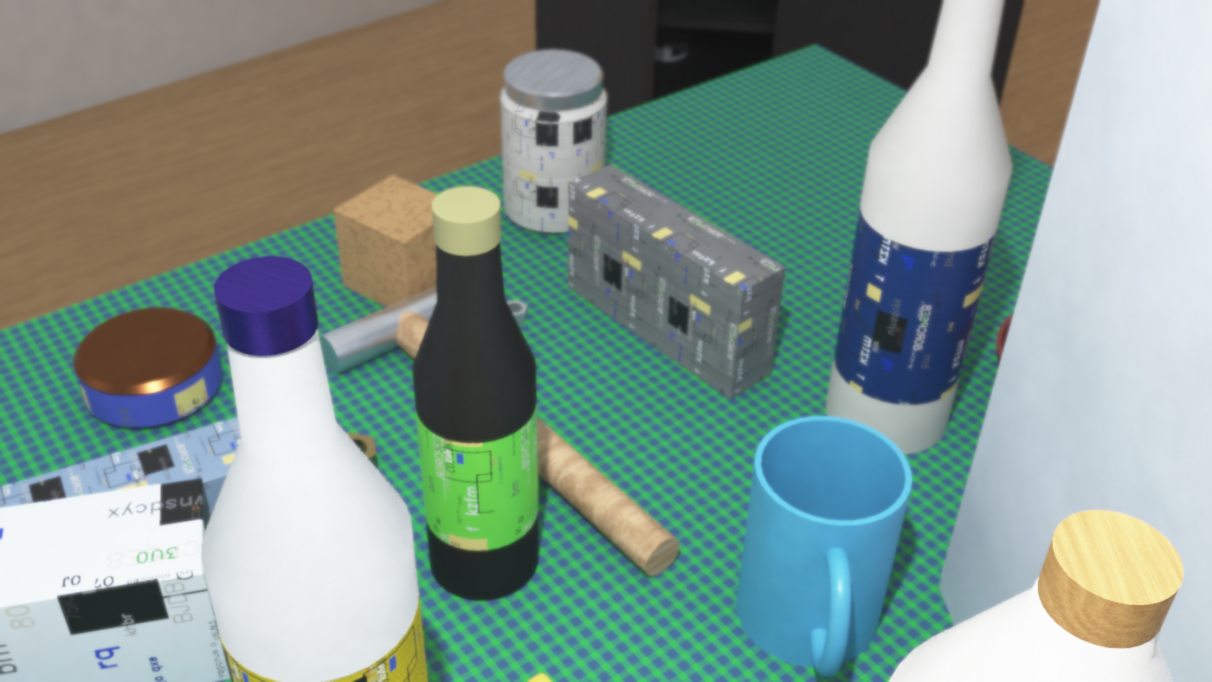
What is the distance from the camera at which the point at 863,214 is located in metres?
0.716

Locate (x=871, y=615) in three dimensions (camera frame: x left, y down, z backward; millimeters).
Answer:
(-134, 139, -651)

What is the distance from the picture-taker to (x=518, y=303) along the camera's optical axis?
0.882m

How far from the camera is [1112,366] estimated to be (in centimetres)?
49.9

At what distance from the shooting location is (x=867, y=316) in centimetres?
73.8

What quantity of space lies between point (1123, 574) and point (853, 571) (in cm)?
31.9

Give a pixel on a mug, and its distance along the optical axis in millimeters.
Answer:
(820, 549), 607 millimeters

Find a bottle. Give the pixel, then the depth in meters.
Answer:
(476, 411), 0.605 meters

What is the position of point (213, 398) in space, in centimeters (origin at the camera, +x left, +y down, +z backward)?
(24.7, 3.6, -81.1)

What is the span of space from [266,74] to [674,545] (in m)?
2.678

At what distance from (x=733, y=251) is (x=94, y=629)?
41.9 centimetres

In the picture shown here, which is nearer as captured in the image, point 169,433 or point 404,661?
point 404,661

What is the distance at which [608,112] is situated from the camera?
2.038 m

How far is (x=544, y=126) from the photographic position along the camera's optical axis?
90.1 cm

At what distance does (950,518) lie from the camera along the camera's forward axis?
0.745 meters

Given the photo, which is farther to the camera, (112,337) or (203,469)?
(112,337)

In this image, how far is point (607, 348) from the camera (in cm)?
86.0

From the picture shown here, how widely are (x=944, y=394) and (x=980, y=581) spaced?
0.494 feet

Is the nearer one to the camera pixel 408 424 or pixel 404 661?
pixel 404 661
